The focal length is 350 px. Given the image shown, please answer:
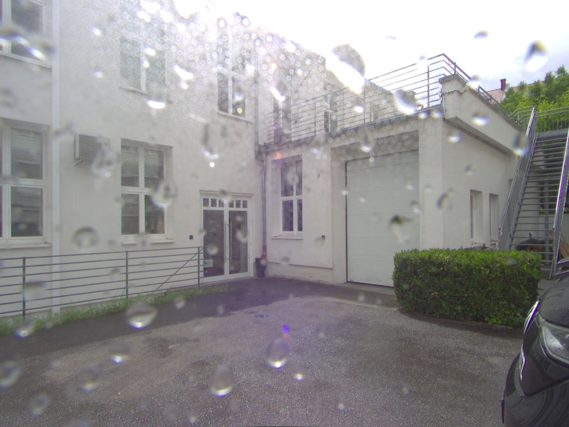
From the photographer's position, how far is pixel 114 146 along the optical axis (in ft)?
26.9

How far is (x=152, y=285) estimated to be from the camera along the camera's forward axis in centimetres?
873

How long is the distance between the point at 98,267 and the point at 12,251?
1.64 metres

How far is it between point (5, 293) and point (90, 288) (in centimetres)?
153

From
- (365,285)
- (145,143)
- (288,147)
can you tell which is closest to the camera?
(145,143)

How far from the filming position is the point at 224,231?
494 inches

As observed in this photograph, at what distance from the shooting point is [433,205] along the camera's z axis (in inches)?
303

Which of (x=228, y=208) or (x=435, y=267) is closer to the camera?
(x=435, y=267)

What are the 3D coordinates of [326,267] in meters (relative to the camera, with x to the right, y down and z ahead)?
(1.18, 1.43, 9.69)

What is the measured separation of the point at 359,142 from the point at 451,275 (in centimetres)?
450

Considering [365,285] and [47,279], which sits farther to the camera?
[365,285]

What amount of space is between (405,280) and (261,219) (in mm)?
6218

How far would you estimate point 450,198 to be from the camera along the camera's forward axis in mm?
7835

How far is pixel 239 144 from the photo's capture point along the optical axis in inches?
431

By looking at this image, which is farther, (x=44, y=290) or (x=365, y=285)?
(x=365, y=285)

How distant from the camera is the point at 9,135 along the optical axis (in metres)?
7.08

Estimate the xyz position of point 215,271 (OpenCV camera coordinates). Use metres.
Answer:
(-2.50, 2.01, 12.56)

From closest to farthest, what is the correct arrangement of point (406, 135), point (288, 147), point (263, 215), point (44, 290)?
point (44, 290) → point (406, 135) → point (288, 147) → point (263, 215)

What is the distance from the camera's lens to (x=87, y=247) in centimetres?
770

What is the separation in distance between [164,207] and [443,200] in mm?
7943

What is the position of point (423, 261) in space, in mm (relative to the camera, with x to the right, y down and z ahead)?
(2292, 757, 5815)

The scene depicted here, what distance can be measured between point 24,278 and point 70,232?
2.01 meters

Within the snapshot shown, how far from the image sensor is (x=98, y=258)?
7.85 meters
